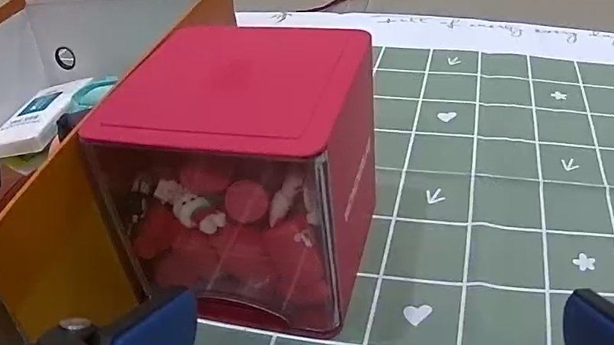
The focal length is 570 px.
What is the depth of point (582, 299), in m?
0.132
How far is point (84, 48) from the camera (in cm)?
44.0
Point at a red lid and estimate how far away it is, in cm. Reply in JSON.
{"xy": [219, 89], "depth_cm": 24.9}
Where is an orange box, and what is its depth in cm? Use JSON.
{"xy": [46, 261], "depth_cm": 21.1}
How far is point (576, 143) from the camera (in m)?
0.410
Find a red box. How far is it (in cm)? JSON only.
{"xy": [231, 154], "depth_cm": 21.5}
